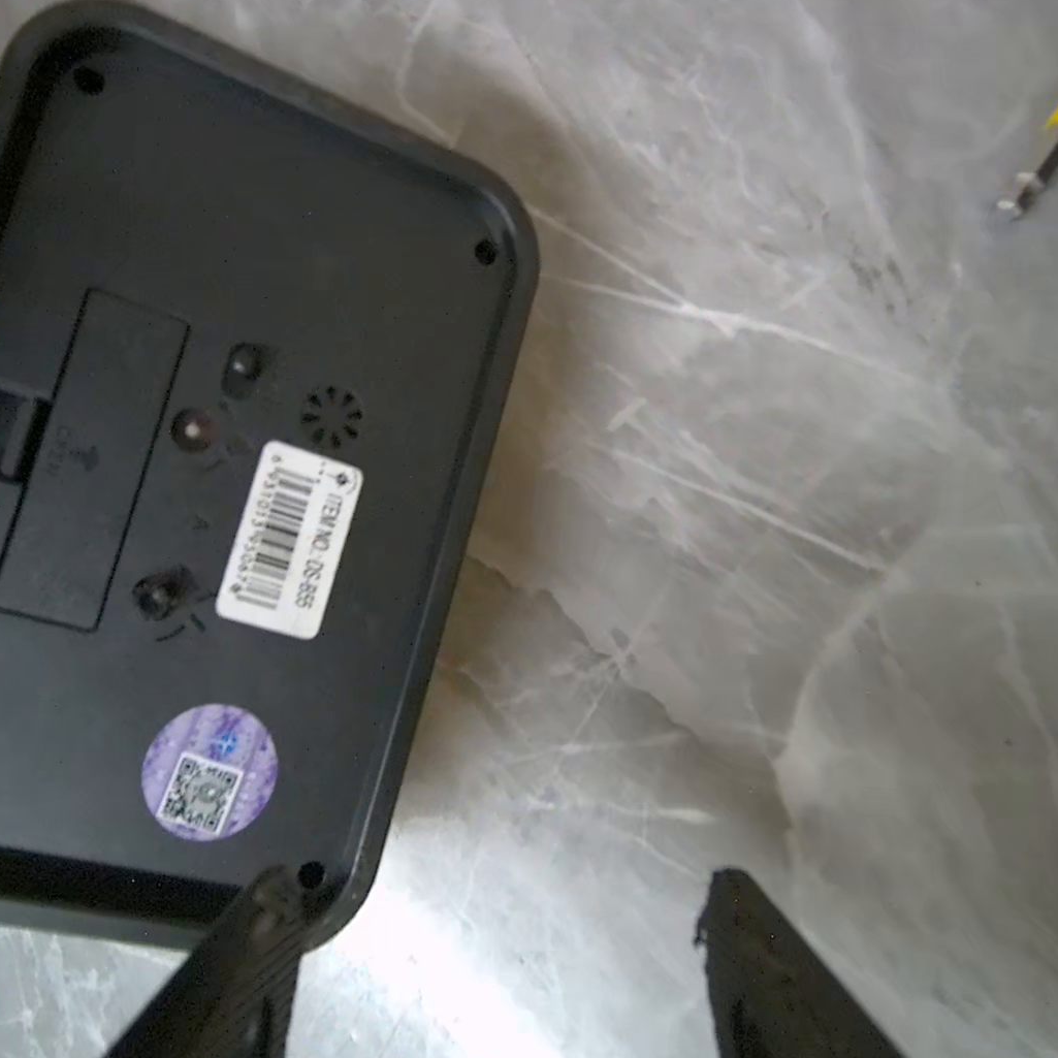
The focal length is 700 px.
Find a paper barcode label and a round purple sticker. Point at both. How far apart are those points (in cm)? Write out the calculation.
Paper barcode label: at (297, 515), depth ≈ 13.6 cm
Round purple sticker: at (207, 764), depth ≈ 13.0 cm
Offset across the image ≈ 4.6 cm
Depth offset = 13.6 - 13.0 = 0.6 cm
Distance = √(offset across the image² + depth offset²) = √(4.6² + 0.6²) = 4.6 cm
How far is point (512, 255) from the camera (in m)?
0.145
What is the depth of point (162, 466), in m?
0.130
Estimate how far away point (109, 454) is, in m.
0.128
